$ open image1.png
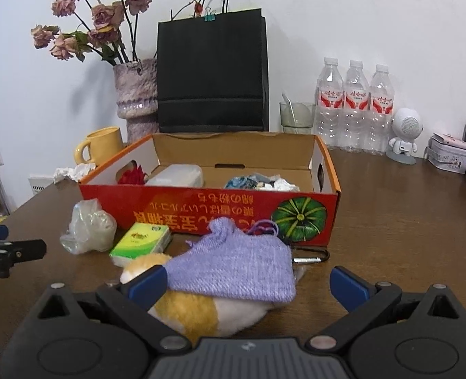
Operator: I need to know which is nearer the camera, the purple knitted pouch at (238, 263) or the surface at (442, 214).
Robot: the purple knitted pouch at (238, 263)
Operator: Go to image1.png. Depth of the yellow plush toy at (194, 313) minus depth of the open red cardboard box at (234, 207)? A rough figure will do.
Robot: -12 centimetres
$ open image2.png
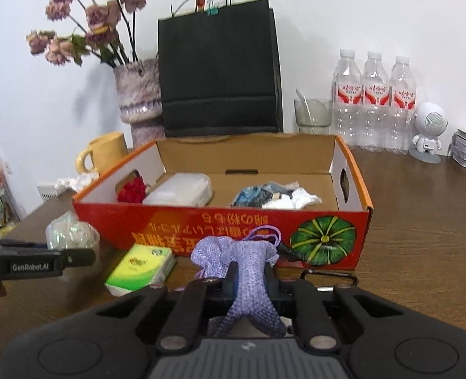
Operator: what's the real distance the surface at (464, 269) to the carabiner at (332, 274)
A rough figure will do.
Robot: 17 centimetres
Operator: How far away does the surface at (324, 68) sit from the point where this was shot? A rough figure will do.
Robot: 51 centimetres
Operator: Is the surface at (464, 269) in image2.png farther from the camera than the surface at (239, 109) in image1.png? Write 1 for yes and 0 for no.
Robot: 0
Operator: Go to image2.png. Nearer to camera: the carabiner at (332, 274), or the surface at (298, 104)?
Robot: the carabiner at (332, 274)
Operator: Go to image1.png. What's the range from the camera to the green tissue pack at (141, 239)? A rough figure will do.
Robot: 28 centimetres
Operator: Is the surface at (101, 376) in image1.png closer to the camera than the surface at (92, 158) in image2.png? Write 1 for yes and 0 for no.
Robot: 1
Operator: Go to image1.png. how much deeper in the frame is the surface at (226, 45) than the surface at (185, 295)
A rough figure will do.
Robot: 33 centimetres
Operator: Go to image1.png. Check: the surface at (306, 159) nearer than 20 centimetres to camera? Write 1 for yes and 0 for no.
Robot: 0
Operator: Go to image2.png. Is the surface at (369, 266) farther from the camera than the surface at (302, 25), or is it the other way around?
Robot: the surface at (302, 25)
